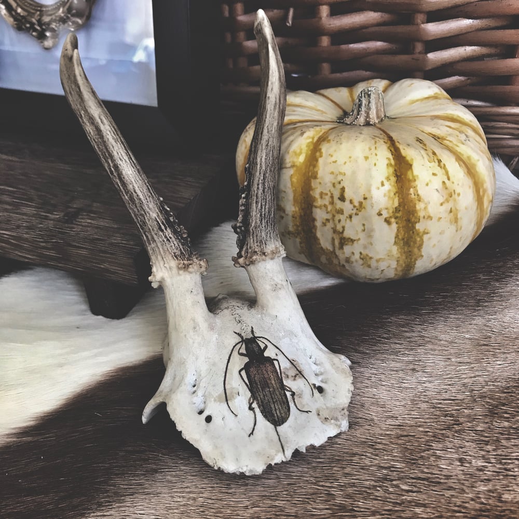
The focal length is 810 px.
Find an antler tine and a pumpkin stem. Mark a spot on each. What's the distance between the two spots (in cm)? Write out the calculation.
Antler tine: at (262, 156), depth ≈ 35.8 cm
Pumpkin stem: at (366, 108), depth ≈ 40.3 cm
Difference in the image plane ≈ 6.0 cm
Depth difference = 40.3 - 35.8 = 4.5 cm
Total distance = √(difference in the image plane² + depth difference²) = √(6.0² + 4.5²) = 7.5 cm
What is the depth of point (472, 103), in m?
0.469
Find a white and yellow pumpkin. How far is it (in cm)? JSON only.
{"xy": [379, 178], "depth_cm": 37.5}
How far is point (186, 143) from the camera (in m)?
0.457
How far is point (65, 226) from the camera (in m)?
0.392
